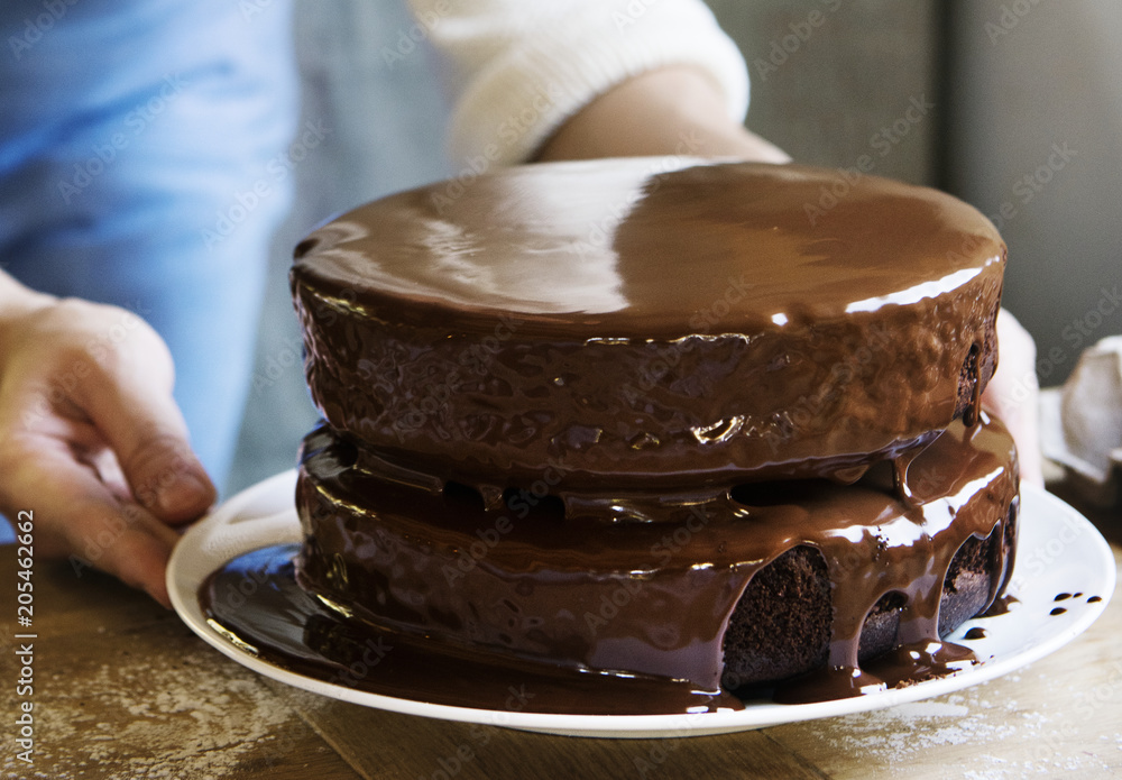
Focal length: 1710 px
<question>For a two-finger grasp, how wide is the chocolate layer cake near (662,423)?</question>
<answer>20.1 cm</answer>
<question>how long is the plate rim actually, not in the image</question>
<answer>25.5 cm</answer>
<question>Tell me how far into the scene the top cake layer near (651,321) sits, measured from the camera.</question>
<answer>46.3 cm</answer>
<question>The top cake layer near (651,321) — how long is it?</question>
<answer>19.7 cm</answer>
